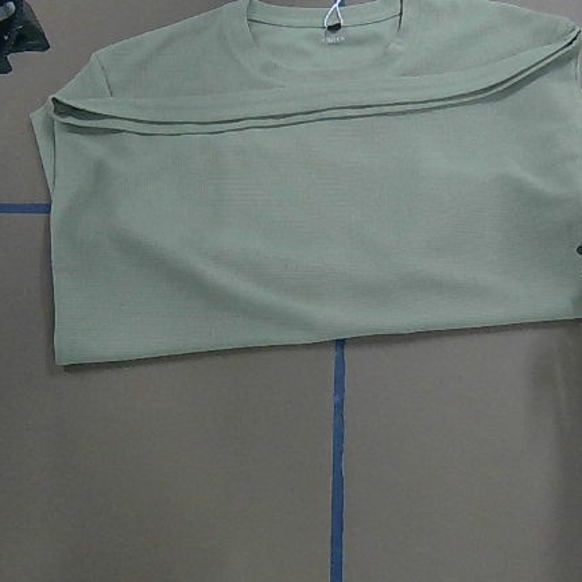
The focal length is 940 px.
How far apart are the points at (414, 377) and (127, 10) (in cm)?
49.4
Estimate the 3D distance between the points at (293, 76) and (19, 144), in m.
0.277
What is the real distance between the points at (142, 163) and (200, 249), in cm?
10.7
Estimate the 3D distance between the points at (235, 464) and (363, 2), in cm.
50.0
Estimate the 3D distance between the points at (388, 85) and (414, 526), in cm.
43.4
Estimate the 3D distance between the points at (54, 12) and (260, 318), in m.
0.410
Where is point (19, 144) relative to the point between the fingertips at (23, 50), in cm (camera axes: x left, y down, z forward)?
3.8, 6.5, 9.6
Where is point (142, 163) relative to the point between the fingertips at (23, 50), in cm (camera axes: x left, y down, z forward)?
-9.0, 8.9, 6.2
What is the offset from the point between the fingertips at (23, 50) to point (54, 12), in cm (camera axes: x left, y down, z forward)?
2.1, -8.2, 14.9
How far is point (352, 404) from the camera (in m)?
0.830
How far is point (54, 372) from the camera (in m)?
0.835
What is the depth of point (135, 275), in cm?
86.2
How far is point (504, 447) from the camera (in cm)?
81.9
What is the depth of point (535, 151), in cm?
90.3
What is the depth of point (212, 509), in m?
0.797
